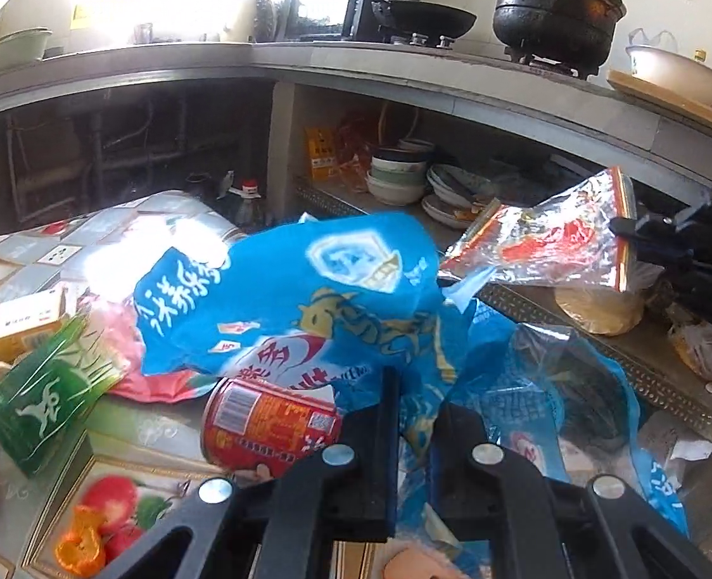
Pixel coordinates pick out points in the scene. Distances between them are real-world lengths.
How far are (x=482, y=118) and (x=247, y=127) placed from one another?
115.8 centimetres

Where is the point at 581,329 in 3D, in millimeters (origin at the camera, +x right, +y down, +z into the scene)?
(402, 74, 615)

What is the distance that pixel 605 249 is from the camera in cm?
20.3

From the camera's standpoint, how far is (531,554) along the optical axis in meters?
0.046

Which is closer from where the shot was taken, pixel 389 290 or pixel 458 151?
pixel 389 290

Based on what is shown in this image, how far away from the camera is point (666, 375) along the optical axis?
0.510 m

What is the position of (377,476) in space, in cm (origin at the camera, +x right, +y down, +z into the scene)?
(0.4, 3.8, 7.3)

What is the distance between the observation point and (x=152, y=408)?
270 millimetres

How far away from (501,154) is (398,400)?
3.644 feet

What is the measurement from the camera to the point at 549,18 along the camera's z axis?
0.532m

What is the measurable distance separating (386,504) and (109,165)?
152.3 centimetres

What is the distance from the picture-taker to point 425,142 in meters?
1.300

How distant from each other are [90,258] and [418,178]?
78.0 centimetres

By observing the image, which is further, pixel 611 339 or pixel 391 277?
pixel 611 339

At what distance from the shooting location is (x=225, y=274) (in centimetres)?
10.4

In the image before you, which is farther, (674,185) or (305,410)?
(674,185)

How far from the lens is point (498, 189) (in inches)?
35.90

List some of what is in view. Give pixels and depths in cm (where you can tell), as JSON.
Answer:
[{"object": "green bottle", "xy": [44, 399]}, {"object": "red can", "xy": [268, 424], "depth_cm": 21.0}, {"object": "blue bag", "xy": [303, 304], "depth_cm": 9.9}, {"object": "bench", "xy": [164, 431], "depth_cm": 25.4}]
